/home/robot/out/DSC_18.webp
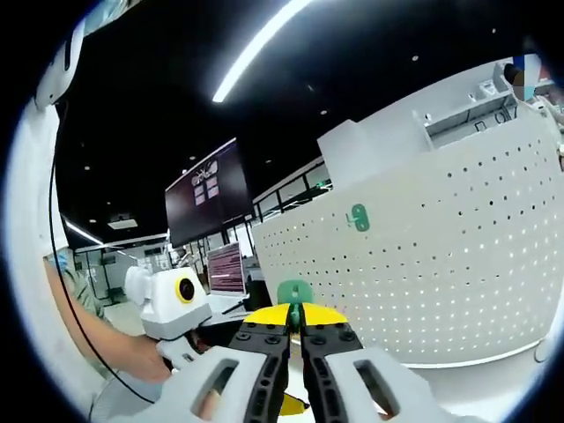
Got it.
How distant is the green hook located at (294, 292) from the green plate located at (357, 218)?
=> 204 mm.
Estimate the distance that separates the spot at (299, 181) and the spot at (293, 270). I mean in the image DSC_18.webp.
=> 4114 mm.
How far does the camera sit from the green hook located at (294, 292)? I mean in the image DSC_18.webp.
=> 121 mm.
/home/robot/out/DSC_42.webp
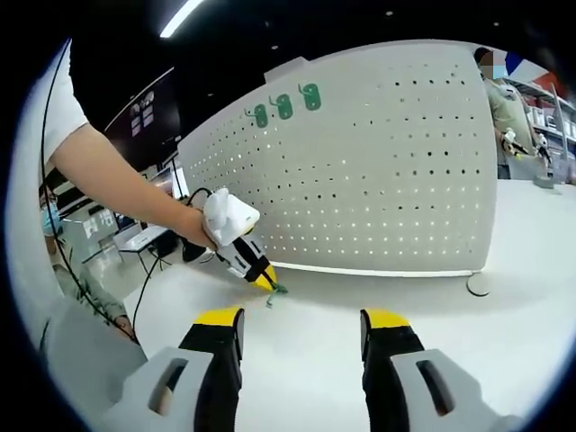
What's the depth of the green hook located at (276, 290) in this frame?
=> 344 mm.
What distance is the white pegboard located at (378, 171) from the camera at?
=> 251 mm.
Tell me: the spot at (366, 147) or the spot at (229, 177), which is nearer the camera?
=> The spot at (366, 147).
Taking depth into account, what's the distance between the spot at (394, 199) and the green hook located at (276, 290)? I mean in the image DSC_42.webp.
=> 261 mm.
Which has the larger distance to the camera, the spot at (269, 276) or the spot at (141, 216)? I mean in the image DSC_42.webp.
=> The spot at (269, 276).
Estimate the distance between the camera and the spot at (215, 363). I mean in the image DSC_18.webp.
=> 44 mm.
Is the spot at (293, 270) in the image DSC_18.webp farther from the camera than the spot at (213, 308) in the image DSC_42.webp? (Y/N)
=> Y.
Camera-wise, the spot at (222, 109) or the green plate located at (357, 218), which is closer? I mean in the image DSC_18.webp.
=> The green plate located at (357, 218).
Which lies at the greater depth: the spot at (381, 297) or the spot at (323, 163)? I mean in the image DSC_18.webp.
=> The spot at (323, 163).
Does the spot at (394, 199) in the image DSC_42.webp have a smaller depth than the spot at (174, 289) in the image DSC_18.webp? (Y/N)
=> N.
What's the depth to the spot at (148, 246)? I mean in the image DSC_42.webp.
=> 531 mm.
